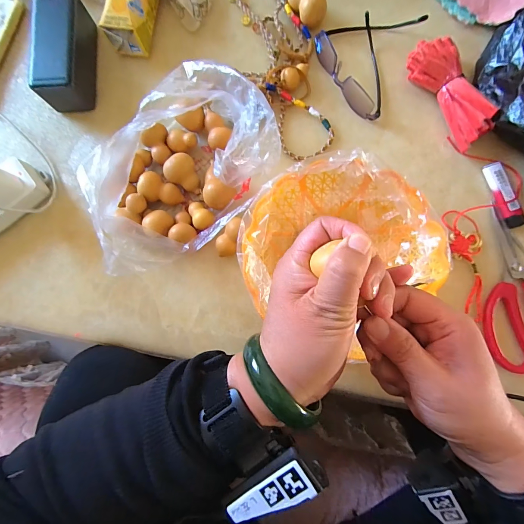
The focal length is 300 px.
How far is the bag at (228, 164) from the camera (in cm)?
32.2
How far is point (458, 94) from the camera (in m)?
0.34
